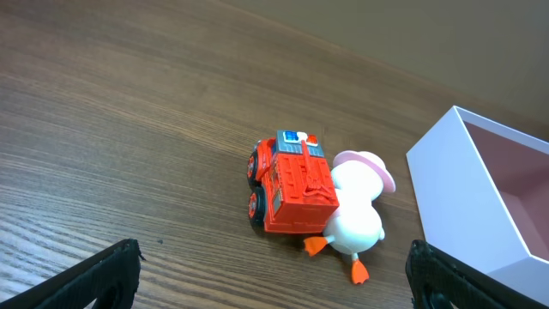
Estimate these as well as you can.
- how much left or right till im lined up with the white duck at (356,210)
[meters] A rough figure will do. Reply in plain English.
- 0.07 m to the right to line up with the white duck at (356,210).
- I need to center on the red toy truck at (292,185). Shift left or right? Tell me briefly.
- That's right.
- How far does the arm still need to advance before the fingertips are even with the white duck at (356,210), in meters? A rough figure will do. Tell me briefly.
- Looks like 0.12 m.
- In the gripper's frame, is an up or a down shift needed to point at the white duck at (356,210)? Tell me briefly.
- Move the gripper down.
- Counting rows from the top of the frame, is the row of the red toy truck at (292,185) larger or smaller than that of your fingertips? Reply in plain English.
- The row number is smaller for the red toy truck at (292,185).
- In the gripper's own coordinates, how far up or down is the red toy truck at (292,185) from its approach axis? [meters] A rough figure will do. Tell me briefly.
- Move the gripper 0.04 m down.
